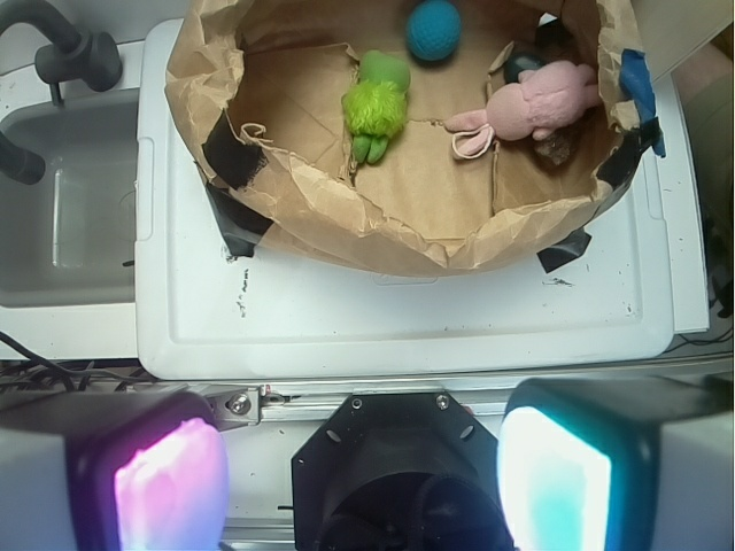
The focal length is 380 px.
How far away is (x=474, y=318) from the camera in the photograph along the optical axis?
0.901 ft

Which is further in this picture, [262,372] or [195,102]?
[262,372]

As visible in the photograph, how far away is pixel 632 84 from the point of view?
0.17 meters

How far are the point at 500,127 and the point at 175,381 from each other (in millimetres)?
301

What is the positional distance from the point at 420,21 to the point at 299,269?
197 millimetres

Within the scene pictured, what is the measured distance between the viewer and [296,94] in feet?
0.94

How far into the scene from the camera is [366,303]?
0.28 metres

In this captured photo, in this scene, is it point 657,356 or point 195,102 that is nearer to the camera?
point 195,102

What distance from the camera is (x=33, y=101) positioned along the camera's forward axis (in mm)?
320

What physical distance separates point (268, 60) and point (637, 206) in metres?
0.31

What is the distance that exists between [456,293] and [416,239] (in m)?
0.13

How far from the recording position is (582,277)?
27.5cm

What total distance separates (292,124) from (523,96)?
0.17m

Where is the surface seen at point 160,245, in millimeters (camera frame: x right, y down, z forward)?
(-145, -28, 286)

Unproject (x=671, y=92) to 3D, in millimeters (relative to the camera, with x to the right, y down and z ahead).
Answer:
(265, -155, 280)

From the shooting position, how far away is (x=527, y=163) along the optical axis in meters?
0.27

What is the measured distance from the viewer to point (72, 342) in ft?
0.96

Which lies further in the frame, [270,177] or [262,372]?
[262,372]

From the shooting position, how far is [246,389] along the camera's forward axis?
0.27m

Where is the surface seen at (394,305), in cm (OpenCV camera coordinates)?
(3.3, 1.8, 27.7)

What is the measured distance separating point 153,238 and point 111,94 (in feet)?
0.47
